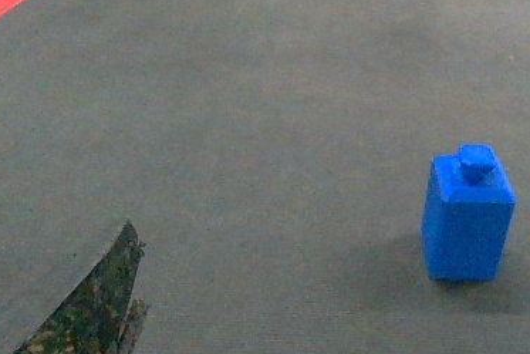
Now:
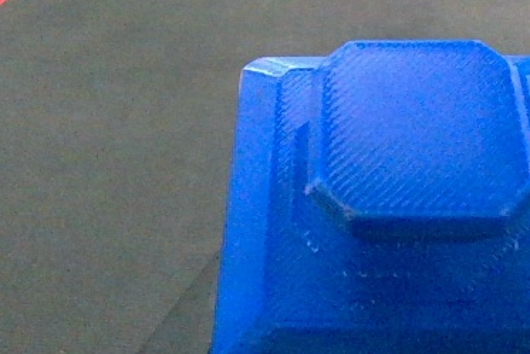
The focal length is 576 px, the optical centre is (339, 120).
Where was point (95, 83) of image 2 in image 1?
[112, 76]
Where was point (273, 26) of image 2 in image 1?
[281, 23]
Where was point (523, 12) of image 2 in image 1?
[521, 8]
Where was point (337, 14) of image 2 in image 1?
[342, 12]
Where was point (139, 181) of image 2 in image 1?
[162, 162]
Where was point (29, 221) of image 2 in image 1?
[57, 199]
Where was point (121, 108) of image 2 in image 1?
[139, 98]
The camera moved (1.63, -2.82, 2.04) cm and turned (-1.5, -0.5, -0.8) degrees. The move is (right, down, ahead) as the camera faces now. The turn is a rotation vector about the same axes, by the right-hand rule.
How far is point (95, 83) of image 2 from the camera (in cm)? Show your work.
In image 1: (112, 76)
Lens distortion: small
Corrected for the turn = (112, 76) rotated by (1.5, 0.5, 0.8) degrees = (118, 58)
Parallax in y = 58 - 83 = -25 px
Pixels from centre = 58 - 120 = -62 px
Depth = (focal length * move down - pixels from centre * move ahead) / parallax = (576 * (-2.82) - (-62) * 2.04) / (-25) = (-1624.32 - (-126.48)) / (-25) = -1497.84 / (-25) = 59.9 cm
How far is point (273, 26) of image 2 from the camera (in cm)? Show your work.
In image 1: (281, 23)
Lens distortion: small
Corrected for the turn = (281, 23) rotated by (1.5, 0.5, 0.8) degrees = (287, 7)
Parallax in y = 7 - 26 = -19 px
Pixels from centre = 7 - 120 = -113 px
Depth = (focal length * move down - pixels from centre * move ahead) / parallax = (576 * (-2.82) - (-113) * 2.04) / (-19) = (-1624.32 - (-230.52)) / (-19) = -1393.8 / (-19) = 73.4 cm
